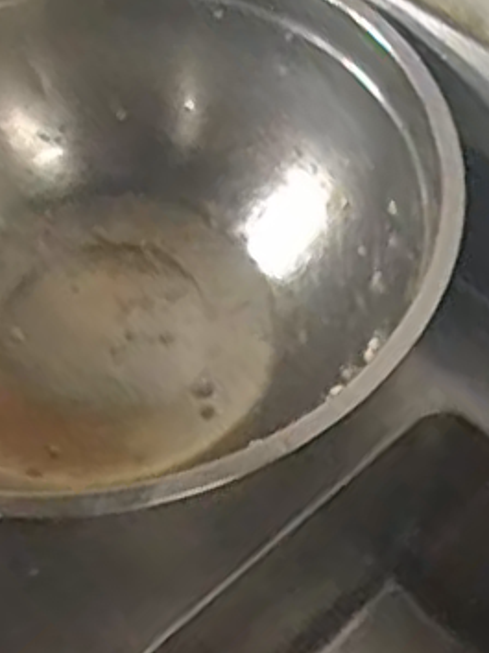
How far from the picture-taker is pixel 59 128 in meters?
0.709

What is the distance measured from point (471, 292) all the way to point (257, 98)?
17.4 cm

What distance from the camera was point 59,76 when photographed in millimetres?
689

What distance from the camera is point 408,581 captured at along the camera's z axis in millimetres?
784

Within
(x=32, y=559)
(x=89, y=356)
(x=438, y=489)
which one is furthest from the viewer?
(x=438, y=489)

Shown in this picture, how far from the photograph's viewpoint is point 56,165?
718 millimetres

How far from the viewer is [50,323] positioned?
0.674 metres

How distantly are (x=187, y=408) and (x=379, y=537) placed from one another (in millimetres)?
202

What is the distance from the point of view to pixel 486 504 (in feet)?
2.532

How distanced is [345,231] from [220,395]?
0.120 metres

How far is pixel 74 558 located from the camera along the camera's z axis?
0.601 meters

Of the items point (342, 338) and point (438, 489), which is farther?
point (438, 489)

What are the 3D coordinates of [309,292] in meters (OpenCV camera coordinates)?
(0.037, -0.020, 0.668)

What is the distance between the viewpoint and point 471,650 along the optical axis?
0.774m

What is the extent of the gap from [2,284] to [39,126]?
103mm

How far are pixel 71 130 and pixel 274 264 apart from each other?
157mm

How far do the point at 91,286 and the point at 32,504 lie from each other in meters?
0.255

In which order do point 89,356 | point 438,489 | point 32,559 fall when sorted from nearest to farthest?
1. point 32,559
2. point 89,356
3. point 438,489

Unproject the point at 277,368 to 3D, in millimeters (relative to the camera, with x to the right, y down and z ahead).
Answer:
(18, 24, 648)

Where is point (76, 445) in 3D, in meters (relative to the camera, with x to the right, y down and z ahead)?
(-0.093, 0.066, 0.615)

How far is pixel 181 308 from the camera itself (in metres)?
0.695
